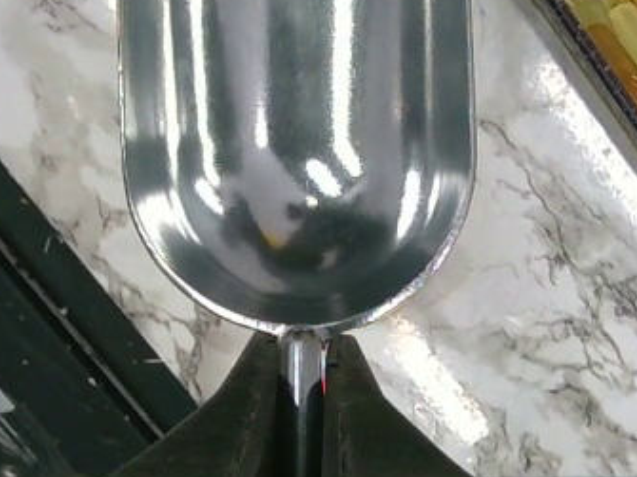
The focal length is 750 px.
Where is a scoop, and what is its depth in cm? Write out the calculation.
Position in the image: (295, 63)
Edges: (126, 173), (474, 159)
Apparent size = √((474 - 126)² + (173 - 159)²) = 348 px
Real size ≈ 5.8 cm
Distance = focal length × real size / apparent size = 750 × 5.8 / 348 = 12.5 cm
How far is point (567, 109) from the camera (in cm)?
32.2
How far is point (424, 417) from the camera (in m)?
0.366
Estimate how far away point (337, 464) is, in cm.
8.1
